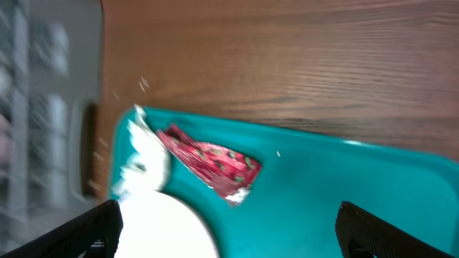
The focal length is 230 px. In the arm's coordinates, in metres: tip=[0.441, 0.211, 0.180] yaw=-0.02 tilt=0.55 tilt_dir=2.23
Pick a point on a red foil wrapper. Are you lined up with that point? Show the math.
Red foil wrapper: pixel (226, 169)
Where the gripper would land: (285, 157)
Gap right in the image ≈ -0.068 m
Gap up in the image ≈ -0.016 m
Image right, in the arm's axes = (cos(yaw), sin(yaw)) = (cos(-0.02), sin(-0.02)) = (1.000, -0.020)
Image up, in the arm's axes = (-sin(yaw), cos(yaw)) = (0.020, 1.000)
Move = gap right · image right + gap up · image up = -0.068 · (1.000, -0.020) + (-0.016) · (0.020, 1.000) = (-0.068, -0.015) m
New position = tip + move = (0.441, 0.211) + (-0.068, -0.015) = (0.373, 0.196) m
Distance to move = √((-0.068)² + (-0.015)²) = 0.070 m
Lined up (within 0.02 m)? 0.070 ≥ 0.02, so no
